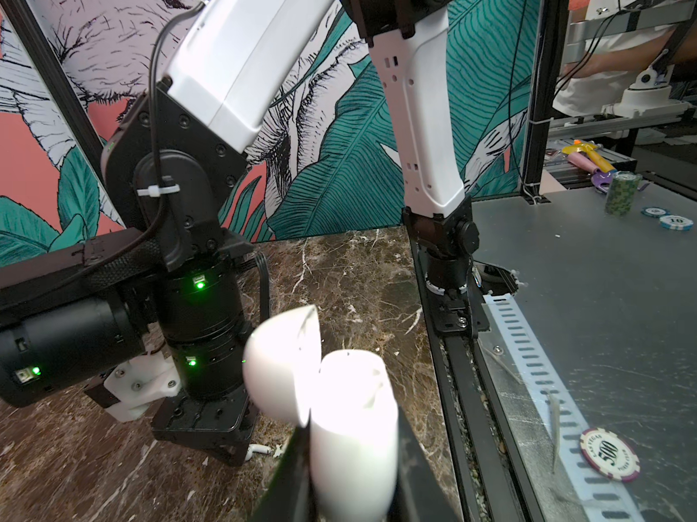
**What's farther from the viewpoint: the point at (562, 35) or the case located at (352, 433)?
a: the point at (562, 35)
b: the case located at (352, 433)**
a

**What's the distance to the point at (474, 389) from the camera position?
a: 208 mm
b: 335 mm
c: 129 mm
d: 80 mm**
b

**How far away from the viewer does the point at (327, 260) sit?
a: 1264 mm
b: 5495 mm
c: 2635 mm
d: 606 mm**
d

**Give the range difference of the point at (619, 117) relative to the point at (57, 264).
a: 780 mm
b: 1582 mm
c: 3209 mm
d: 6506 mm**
a

